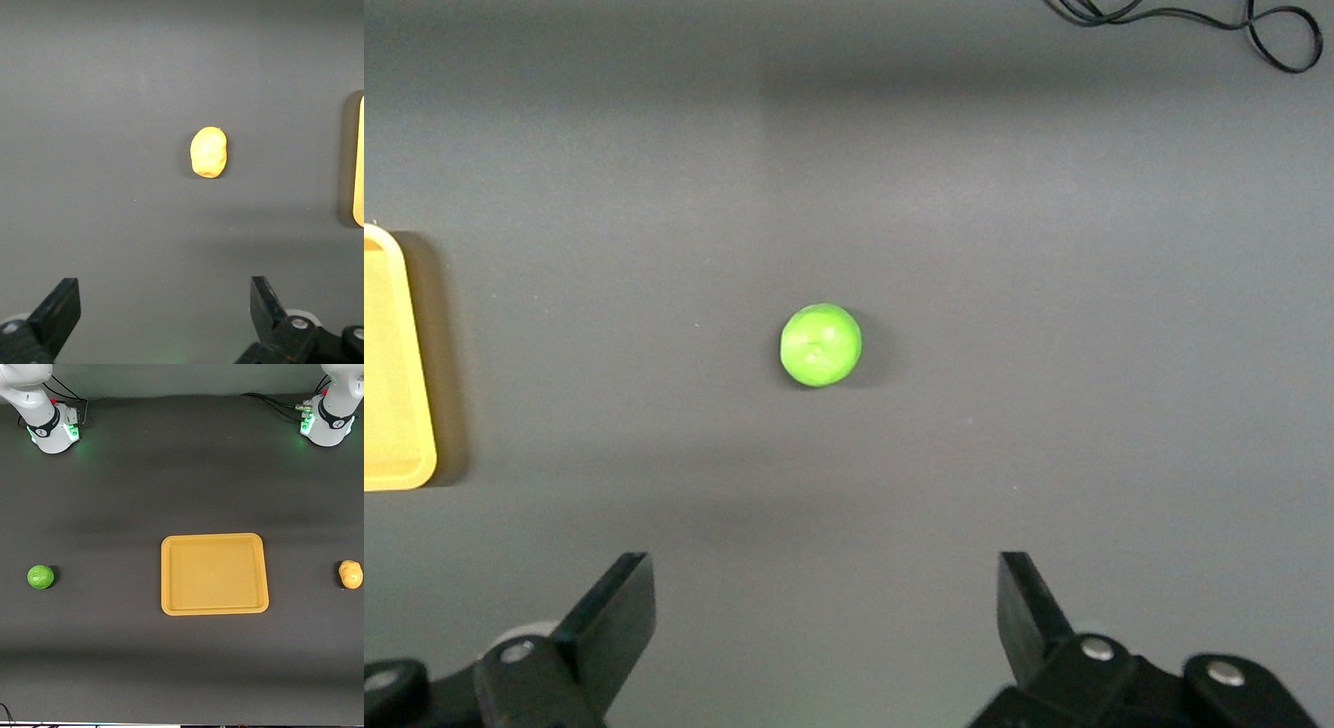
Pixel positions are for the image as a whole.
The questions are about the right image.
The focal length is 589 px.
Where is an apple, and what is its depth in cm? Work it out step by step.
Location: (820, 344)
Edges: (820, 304), (820, 387)
Size in the image = 387 − 304 = 83 px
True size ≈ 7.6 cm
Distance = focal length × true size / size in the image = 589 × 7.6 / 83 = 53.9 cm
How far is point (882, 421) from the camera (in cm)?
60.3
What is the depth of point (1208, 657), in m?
0.099
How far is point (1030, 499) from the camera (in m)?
0.614
